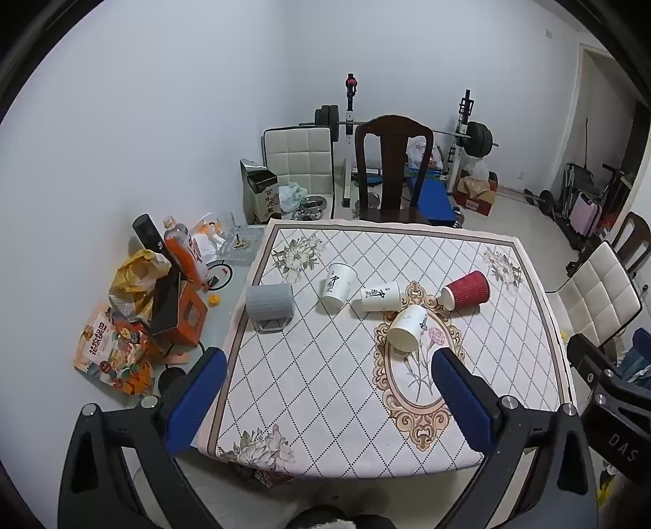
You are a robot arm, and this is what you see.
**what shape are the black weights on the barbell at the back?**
They're round discs.

**Which one is closer up, the spot at 248,359 or the spot at 225,243?**
the spot at 248,359

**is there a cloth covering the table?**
Yes, a patterned cloth is spread over it.

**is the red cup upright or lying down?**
It's lying on its side.

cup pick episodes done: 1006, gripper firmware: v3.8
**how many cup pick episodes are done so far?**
1006 episodes

**How far away does the dark wooden chair at 391,166 sit from the point where this was shot?**
47.4 in

**Depth to the spot at 269,302, please.**
20.5 in

